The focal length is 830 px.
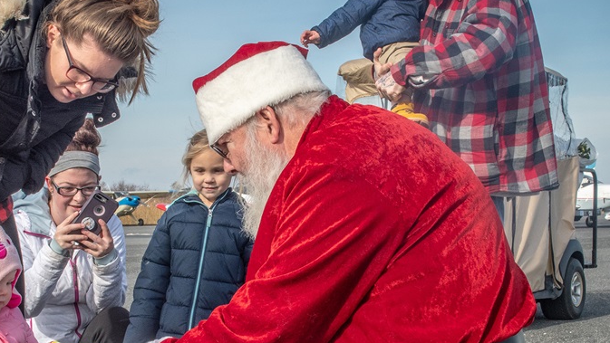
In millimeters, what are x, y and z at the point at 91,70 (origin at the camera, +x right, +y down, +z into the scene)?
(-738, -352, 2854)

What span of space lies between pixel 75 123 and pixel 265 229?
4.10 ft

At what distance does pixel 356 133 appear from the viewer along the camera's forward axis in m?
2.21

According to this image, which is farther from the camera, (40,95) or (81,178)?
(81,178)

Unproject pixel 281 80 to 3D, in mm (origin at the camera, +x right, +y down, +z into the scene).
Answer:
(-70, -263, 2425)

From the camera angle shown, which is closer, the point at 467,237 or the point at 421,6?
the point at 467,237

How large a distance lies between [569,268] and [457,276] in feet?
21.8

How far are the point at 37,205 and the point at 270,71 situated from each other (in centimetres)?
240

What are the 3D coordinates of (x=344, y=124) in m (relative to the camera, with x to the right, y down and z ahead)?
(0.11, -0.13, 2.27)

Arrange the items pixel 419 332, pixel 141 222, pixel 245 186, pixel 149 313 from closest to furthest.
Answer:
pixel 419 332
pixel 245 186
pixel 149 313
pixel 141 222

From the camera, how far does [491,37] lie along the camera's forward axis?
11.6 feet

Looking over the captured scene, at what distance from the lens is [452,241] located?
2150 mm

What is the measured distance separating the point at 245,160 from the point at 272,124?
0.15 meters

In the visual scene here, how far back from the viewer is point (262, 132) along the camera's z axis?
2.46m

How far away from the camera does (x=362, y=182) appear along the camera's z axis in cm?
210

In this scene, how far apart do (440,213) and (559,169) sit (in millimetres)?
6351

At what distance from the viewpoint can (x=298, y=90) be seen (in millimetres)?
2430

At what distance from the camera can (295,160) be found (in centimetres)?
224

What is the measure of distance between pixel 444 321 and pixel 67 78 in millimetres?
1573

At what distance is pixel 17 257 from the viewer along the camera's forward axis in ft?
9.35

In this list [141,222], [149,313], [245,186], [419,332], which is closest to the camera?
[419,332]

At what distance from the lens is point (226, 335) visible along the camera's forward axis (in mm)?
2116
